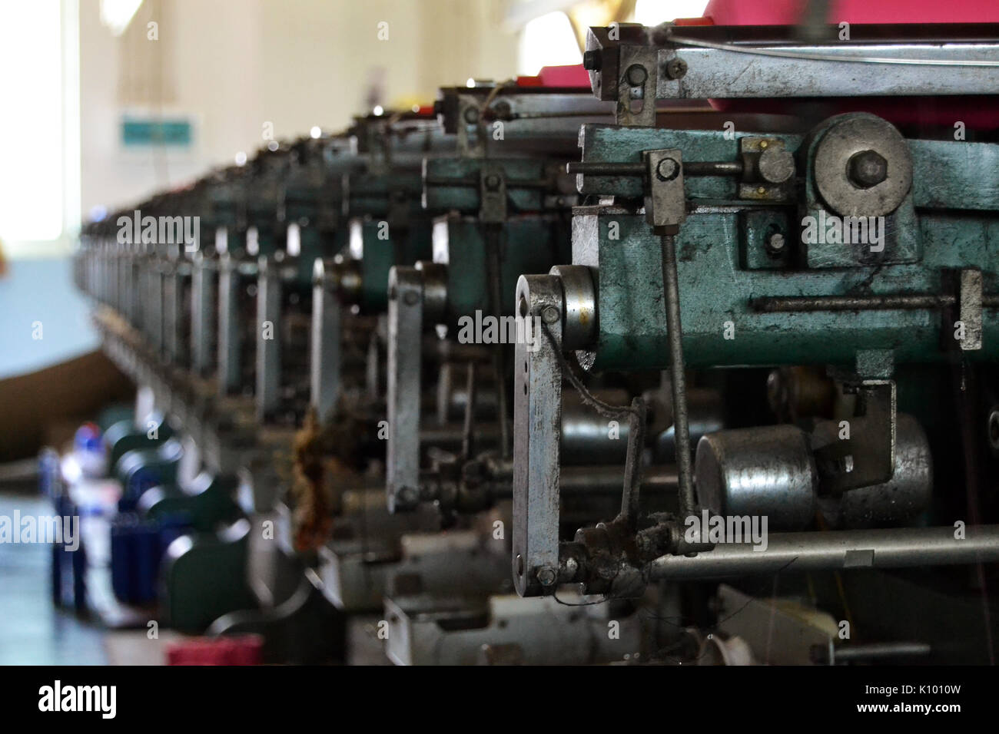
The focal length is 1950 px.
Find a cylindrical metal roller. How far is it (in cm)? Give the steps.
Position in the image: (758, 474)
Edge pixels: (695, 459), (815, 488)
Size in pixels = √((815 − 695)² + (488 − 459)²) = 123 px
Real size ≈ 8.3 cm
Distance from the camera = focal length × real size / size in pixels = 1950 × 8.3 / 123 = 131.6 cm
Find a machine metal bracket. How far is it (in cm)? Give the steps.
Position in the image: (538, 438)
Edge pixels: (535, 593), (540, 276)
Size in pixels = √((540 − 535)² + (593 − 276)²) = 317 px
Real size ≈ 20.6 cm
Distance from the camera = focal length × real size / size in pixels = 1950 × 20.6 / 317 = 126.7 cm
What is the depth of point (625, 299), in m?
1.25
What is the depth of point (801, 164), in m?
1.25
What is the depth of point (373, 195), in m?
1.92
